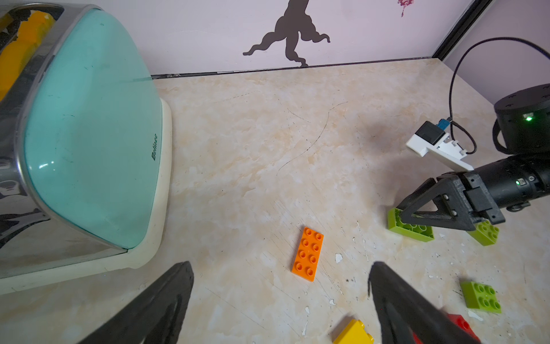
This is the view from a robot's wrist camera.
**With columns numbered from the left edge, is the column shift that would bring the lime-green brick at (x=419, y=232) to the centre negative or positive?**
Negative

**Sliding the camera sideways to centre the lime-green brick at (x=419, y=232), which way should it move, right or left?**
Right

